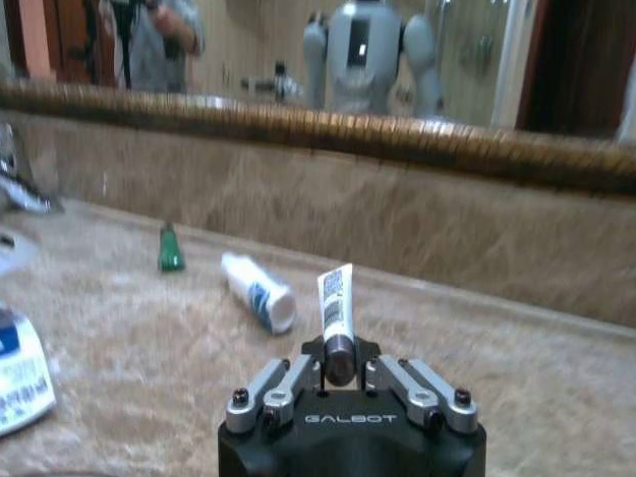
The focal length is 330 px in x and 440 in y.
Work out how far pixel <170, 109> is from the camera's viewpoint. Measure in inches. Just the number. 22.6
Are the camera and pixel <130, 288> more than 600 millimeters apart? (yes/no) No
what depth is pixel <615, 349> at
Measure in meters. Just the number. 0.390
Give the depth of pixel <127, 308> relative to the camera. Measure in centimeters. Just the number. 37.9
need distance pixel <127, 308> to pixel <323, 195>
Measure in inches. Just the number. 11.5
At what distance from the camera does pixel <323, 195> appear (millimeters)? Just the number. 527
